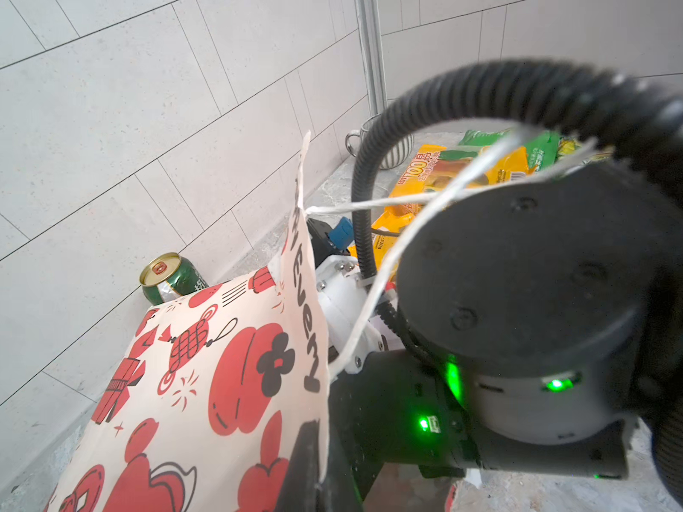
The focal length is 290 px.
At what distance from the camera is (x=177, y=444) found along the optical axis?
0.429 feet

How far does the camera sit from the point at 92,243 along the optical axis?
0.348 metres

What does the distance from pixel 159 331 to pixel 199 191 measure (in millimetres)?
298

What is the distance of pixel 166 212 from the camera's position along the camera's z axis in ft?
1.367

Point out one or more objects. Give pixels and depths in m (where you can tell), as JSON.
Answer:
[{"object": "white cord handle", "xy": [448, 195]}, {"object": "paper bag", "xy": [200, 389], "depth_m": 0.151}]

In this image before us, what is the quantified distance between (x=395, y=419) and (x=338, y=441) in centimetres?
7.8

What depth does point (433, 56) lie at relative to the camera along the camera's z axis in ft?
2.130

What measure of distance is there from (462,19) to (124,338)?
79.2 cm

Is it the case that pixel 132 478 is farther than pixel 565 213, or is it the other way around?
pixel 132 478

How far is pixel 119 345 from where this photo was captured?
0.393m

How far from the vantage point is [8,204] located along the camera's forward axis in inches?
11.02

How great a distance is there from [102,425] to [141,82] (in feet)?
1.259

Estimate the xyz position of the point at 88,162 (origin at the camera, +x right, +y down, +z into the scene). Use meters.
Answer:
(-0.315, -0.109, 0.330)

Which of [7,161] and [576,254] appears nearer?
[576,254]

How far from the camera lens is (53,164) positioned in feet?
1.000

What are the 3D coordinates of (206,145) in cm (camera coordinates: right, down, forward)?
(-21.9, -16.6, 44.9)

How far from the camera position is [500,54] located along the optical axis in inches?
23.26
